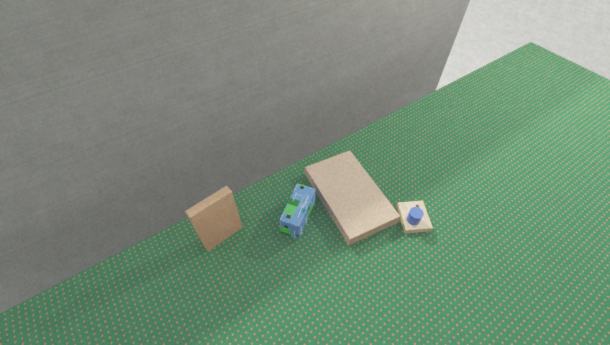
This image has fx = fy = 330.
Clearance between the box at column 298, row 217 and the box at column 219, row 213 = 7.4 cm
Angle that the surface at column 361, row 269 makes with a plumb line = 90°
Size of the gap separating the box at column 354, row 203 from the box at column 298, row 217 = 1.3 cm
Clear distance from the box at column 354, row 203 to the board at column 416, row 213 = 0.7 cm
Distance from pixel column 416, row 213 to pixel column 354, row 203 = 11.6 cm
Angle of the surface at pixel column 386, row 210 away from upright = 90°
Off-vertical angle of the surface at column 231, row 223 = 0°
